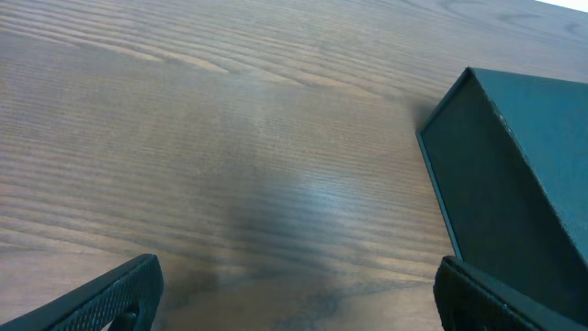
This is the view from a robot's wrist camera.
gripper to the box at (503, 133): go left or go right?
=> Right!
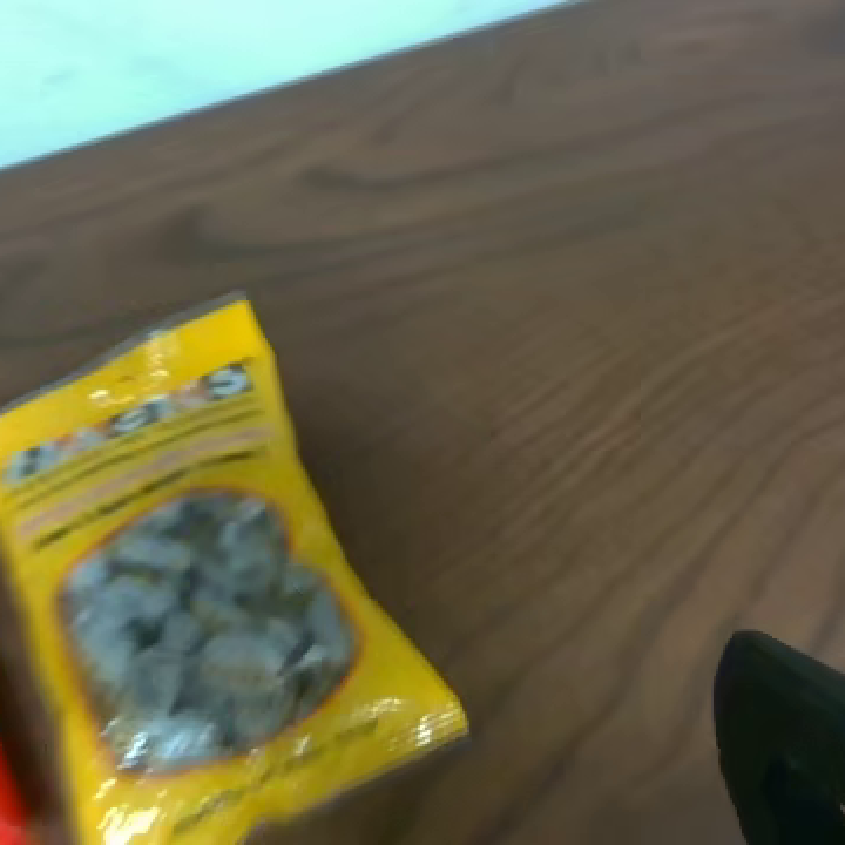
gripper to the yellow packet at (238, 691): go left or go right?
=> Left!
